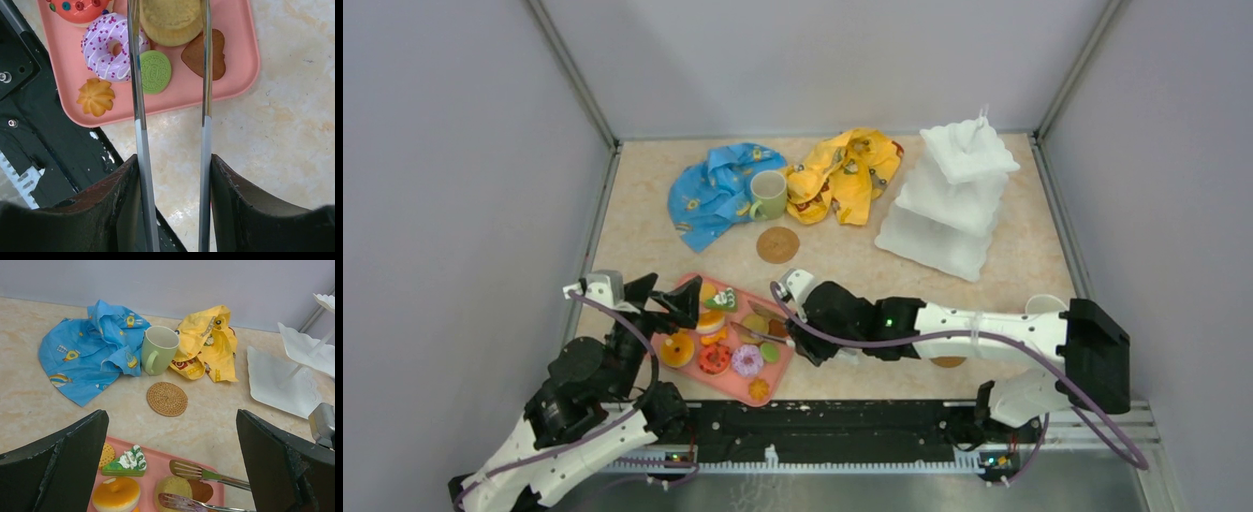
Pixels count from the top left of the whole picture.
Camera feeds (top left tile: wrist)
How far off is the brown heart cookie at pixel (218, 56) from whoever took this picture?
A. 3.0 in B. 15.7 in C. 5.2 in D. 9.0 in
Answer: D
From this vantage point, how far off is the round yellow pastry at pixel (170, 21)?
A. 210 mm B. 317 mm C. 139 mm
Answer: A
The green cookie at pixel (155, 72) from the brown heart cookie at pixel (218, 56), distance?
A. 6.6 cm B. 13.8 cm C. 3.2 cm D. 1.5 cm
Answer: A
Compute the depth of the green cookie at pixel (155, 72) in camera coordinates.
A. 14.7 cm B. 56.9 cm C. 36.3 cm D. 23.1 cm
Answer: D
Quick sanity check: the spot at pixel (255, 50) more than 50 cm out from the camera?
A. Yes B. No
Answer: B
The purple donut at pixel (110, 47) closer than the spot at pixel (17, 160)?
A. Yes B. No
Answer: A
